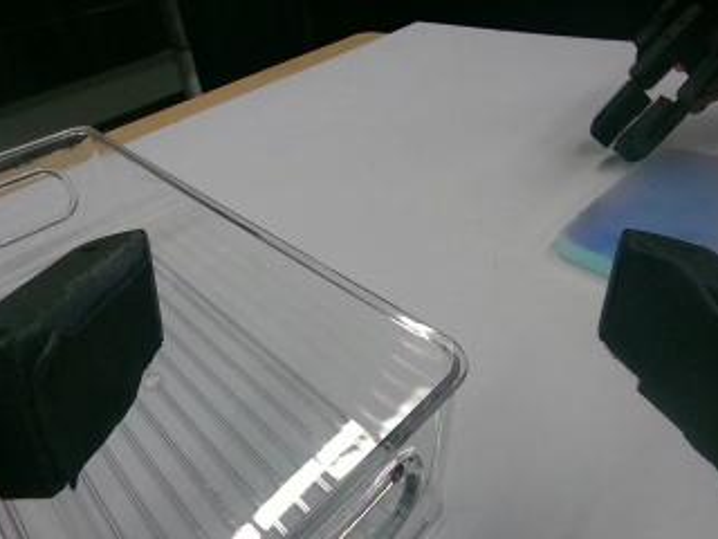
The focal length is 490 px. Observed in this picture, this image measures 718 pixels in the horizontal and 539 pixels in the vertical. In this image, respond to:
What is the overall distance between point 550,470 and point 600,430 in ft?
0.090

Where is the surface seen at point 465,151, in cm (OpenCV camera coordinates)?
(8.0, -8.9, 36.7)

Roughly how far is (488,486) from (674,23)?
31.3 cm

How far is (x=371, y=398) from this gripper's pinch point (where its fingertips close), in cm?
9.8

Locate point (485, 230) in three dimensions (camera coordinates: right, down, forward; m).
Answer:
(0.074, -0.023, 0.287)

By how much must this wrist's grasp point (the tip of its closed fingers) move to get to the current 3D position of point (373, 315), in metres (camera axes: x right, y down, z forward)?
(-0.003, 0.007, 0.028)

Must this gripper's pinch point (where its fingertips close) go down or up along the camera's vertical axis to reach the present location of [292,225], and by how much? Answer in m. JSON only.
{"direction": "up", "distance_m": 0.034}

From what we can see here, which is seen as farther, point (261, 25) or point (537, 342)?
point (261, 25)

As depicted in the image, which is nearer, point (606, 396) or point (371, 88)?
point (606, 396)

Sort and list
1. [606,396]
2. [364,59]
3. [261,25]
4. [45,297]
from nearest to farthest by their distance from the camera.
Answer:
[45,297]
[606,396]
[364,59]
[261,25]

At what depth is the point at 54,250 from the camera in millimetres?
290

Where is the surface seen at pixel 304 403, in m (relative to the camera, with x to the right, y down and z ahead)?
(-0.023, 0.055, 0.200)

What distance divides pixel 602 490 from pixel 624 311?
0.112 metres

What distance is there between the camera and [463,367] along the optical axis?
11.6cm

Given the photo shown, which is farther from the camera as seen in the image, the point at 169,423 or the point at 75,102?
the point at 75,102

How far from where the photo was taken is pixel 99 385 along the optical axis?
75mm

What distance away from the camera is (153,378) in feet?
0.701

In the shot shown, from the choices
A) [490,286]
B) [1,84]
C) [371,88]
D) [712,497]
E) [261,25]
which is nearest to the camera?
[712,497]

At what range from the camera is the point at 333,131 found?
1.360ft

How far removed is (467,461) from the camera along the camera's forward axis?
17.7cm

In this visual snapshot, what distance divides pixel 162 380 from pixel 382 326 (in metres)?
0.123

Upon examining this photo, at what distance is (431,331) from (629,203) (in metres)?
0.233

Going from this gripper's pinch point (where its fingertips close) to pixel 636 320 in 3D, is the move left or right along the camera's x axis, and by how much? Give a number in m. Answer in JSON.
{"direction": "right", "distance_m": 0.039}

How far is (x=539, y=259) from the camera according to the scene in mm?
263

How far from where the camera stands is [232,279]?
264 mm

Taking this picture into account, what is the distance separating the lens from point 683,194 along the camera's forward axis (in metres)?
0.302
